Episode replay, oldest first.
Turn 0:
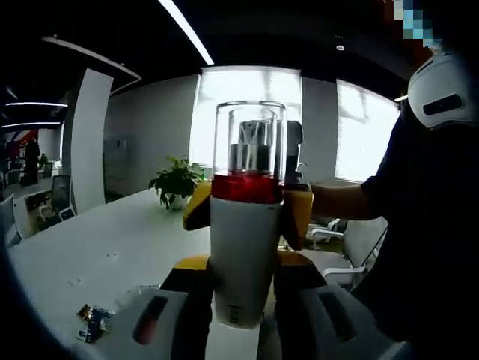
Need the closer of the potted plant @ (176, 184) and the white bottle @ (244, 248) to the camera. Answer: white bottle
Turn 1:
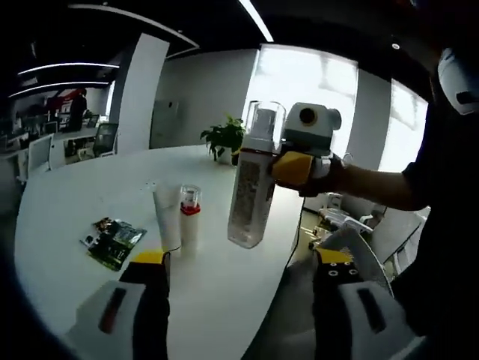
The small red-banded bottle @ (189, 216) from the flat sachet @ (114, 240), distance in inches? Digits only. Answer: 9.1
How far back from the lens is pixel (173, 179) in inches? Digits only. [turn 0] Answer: 38.1
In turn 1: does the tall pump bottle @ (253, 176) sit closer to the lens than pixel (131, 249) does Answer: Yes.
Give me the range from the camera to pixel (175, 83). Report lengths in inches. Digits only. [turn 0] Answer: 92.6
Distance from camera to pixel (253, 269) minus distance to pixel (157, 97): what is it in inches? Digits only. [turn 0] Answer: -92.0
